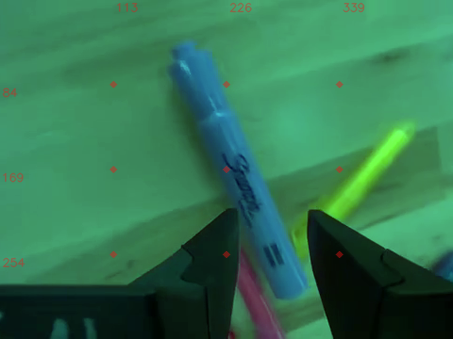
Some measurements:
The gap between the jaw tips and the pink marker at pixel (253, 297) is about 6 cm.
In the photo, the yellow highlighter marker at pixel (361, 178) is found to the right of the gripper.
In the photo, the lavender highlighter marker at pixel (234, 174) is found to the left of the gripper.
